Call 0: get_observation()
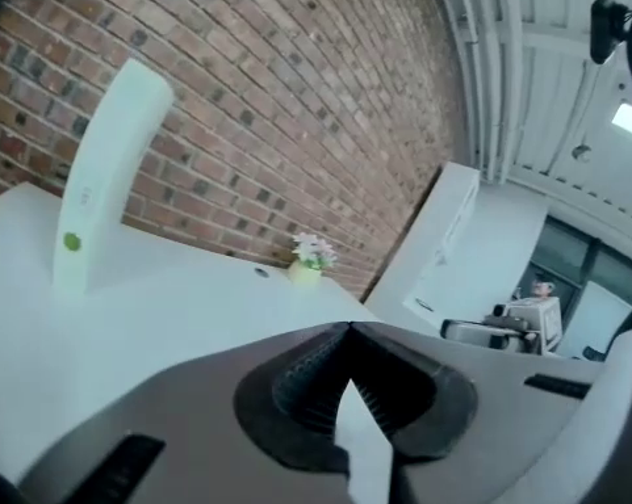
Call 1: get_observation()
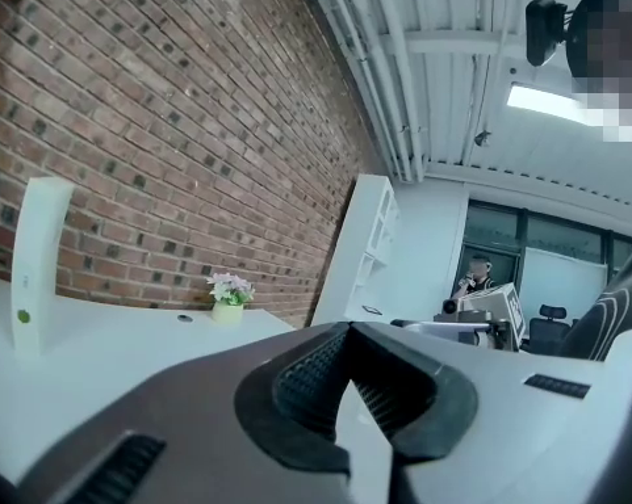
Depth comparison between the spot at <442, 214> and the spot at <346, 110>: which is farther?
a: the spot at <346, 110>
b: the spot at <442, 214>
b
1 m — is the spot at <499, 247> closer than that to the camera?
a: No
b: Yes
a
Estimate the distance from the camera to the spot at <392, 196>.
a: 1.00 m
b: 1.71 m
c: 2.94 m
b
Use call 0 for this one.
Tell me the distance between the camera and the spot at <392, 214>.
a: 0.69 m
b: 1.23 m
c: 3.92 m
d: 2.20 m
b
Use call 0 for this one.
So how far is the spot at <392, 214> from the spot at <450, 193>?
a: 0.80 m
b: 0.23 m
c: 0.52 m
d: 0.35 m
c
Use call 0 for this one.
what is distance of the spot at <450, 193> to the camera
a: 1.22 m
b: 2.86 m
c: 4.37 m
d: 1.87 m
a
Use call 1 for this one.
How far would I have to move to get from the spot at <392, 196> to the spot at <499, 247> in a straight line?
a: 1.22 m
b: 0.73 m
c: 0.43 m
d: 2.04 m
d
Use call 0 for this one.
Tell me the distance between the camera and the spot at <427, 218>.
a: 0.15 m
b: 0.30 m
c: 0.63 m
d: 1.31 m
d
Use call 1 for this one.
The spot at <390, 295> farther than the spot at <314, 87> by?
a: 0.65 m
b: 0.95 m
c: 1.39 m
c
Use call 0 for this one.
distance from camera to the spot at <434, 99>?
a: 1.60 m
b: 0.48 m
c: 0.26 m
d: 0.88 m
d
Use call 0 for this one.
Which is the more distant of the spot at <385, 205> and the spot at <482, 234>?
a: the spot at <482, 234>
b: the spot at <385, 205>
a
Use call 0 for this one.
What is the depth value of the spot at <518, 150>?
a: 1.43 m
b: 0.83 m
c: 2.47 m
a
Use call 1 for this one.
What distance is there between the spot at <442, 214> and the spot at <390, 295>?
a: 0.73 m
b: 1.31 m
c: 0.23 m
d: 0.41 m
b
